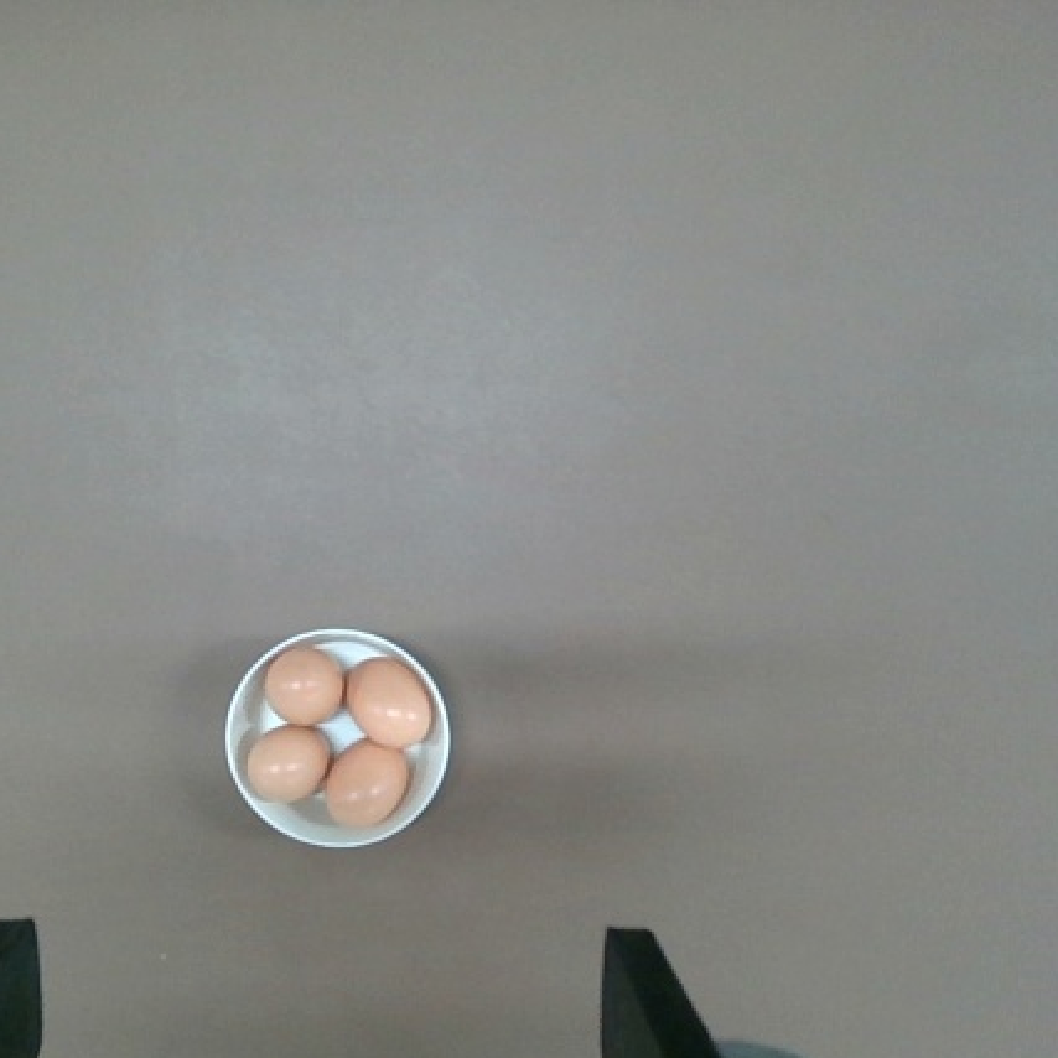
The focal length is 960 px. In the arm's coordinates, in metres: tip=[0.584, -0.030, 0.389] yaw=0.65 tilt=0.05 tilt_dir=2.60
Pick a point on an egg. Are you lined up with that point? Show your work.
Egg: at (367, 781)
Where the gripper would land: (378, 661)
Offset right in the picture ≈ -0.006 m
Offset up in the picture ≈ -0.062 m
Picture right, in the arm's axes = (cos(yaw), sin(yaw)) = (cos(0.65), sin(0.65)) = (0.796, 0.605)
Picture up, in the arm's axes = (-sin(yaw), cos(yaw)) = (-0.605, 0.796)
Move = offset right × picture right + offset up × picture up = -0.006 × (0.796, 0.605) + (-0.062) × (-0.605, 0.796) = (0.033, -0.053) m
Goal = tip + move = (0.584, -0.030) + (0.033, -0.053) = (0.617, -0.083) m
Length of the move = √(0.033² + (-0.053)²) = 0.062 m
Lined up (within 0.02 m)? 0.062 ≥ 0.02, so no
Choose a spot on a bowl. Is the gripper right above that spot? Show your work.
Bowl: at (251, 717)
Where the gripper would land: (378, 661)
Offset right in the picture ≈ -0.071 m
Offset up in the picture ≈ -0.032 m
Picture right, in the arm's axes = (cos(yaw), sin(yaw)) = (cos(0.65), sin(0.65)) = (0.796, 0.605)
Picture up, in the arm's axes = (-sin(yaw), cos(yaw)) = (-0.605, 0.796)
Move = offset right × picture right + offset up × picture up = -0.071 × (0.796, 0.605) + (-0.032) × (-0.605, 0.796) = (-0.037, -0.068) m
Goal = tip + move = (0.584, -0.030) + (-0.037, -0.068) = (0.547, -0.098) m
Length of the move = √((-0.037)² + (-0.068)²) = 0.077 m
Lined up (within 0.02 m)? 0.077 ≥ 0.02, so no
